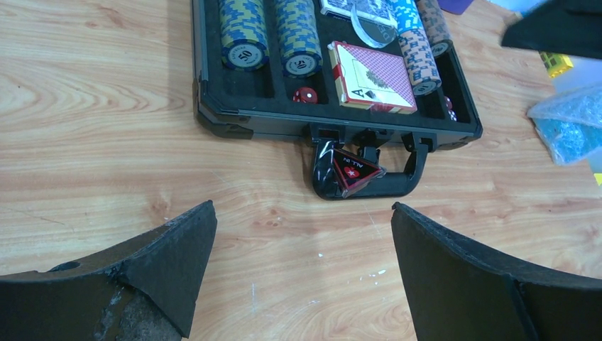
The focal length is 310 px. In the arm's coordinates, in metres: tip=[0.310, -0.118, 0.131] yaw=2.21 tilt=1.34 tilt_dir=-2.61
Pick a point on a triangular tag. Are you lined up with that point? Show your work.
Triangular tag: at (355, 170)
Spot straight below the gripper: (241, 250)
Error right in the picture ≈ 0.091 m
Error up in the picture ≈ 0.074 m
Picture right, in the arm's axes = (cos(yaw), sin(yaw)) = (cos(2.21), sin(2.21)) = (-0.597, 0.803)
Picture up, in the arm's axes = (-sin(yaw), cos(yaw)) = (-0.803, -0.597)
Move = error right * picture right + error up * picture up = 0.091 * (-0.597, 0.803) + 0.074 * (-0.803, -0.597) = (-0.114, 0.029) m
New position = tip + move = (0.310, -0.118) + (-0.114, 0.029) = (0.196, -0.089) m
Distance to move = sqrt((-0.114)^2 + 0.029^2) = 0.118 m
Lined up (within 0.02 m)? 0.118 >= 0.02, so no
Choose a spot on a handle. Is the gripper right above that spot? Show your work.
Handle: at (405, 185)
Spot straight below the gripper: (241, 250)
Error right in the picture ≈ 0.161 m
Error up in the picture ≈ 0.078 m
Picture right, in the arm's axes = (cos(yaw), sin(yaw)) = (cos(2.21), sin(2.21)) = (-0.597, 0.803)
Picture up, in the arm's axes = (-sin(yaw), cos(yaw)) = (-0.803, -0.597)
Move = error right * picture right + error up * picture up = 0.161 * (-0.597, 0.803) + 0.078 * (-0.803, -0.597) = (-0.159, 0.083) m
New position = tip + move = (0.310, -0.118) + (-0.159, 0.083) = (0.151, -0.035) m
Distance to move = sqrt((-0.159)^2 + 0.083^2) = 0.179 m
Lined up (within 0.02 m)? 0.179 >= 0.02, so no
